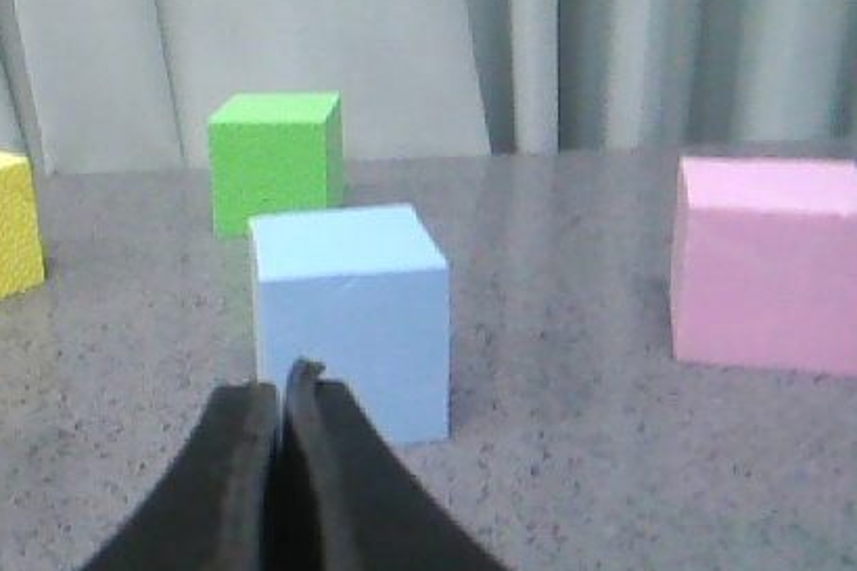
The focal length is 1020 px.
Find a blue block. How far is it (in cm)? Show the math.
Position in the image: (348, 279)
Endpoints: (256, 331), (449, 321)
Apparent size = √((449 − 256)² + (331 − 321)²) = 193 px
True size ≈ 6.1 cm
Depth = focal length × true size ÷ apparent size = 1020 × 6.1 ÷ 193 = 32.2 cm
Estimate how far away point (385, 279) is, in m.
0.317
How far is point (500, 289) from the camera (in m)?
0.449
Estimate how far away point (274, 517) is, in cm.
10.9
